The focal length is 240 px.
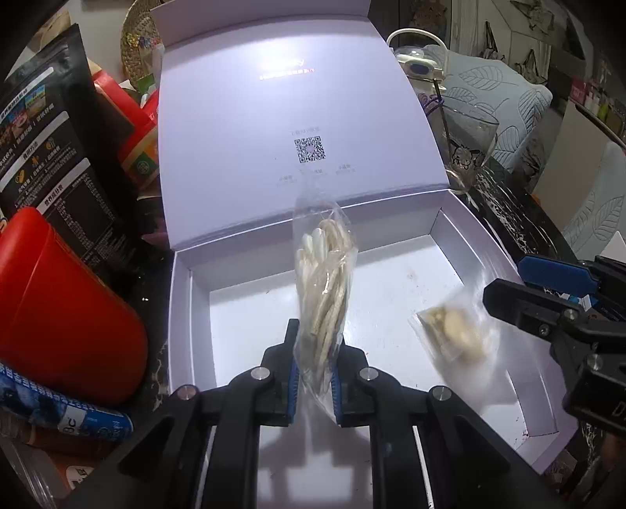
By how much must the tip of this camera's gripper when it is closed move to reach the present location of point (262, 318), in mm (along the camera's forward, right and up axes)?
(43, -36, -5)

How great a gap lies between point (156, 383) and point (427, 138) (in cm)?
30.2

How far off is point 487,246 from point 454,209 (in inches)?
1.74

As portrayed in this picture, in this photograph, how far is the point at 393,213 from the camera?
0.176 metres

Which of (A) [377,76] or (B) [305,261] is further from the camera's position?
(A) [377,76]

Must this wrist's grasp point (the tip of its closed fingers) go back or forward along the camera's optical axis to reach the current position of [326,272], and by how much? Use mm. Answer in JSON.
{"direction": "back", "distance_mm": 40}

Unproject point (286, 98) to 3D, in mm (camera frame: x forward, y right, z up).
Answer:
(150, -19, 126)

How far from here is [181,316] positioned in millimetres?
132

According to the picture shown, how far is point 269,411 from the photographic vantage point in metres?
0.065

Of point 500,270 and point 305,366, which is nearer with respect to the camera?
point 305,366

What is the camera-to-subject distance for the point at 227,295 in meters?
0.186

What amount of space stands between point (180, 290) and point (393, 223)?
16.7cm

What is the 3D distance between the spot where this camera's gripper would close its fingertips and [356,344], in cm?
4.3

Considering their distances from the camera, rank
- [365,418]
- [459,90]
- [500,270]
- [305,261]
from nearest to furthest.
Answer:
[365,418], [305,261], [500,270], [459,90]

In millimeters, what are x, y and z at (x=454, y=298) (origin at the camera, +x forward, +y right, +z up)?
(171, 117, -28)

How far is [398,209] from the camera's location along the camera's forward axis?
17.4 cm

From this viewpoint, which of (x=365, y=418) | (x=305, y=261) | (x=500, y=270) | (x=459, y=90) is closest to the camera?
(x=365, y=418)

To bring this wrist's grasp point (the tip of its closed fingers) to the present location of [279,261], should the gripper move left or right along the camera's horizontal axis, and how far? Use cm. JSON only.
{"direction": "left", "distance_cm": 2.4}

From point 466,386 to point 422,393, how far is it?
0.101 metres

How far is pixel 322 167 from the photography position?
0.156 m

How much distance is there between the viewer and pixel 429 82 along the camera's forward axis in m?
0.228

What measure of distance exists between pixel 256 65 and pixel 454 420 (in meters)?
0.247

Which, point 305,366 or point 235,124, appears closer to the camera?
point 305,366

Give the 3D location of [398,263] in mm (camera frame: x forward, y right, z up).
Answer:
(196, 73, 1)

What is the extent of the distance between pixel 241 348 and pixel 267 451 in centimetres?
7.6

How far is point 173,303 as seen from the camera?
0.127 metres

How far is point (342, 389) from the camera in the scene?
0.073 meters
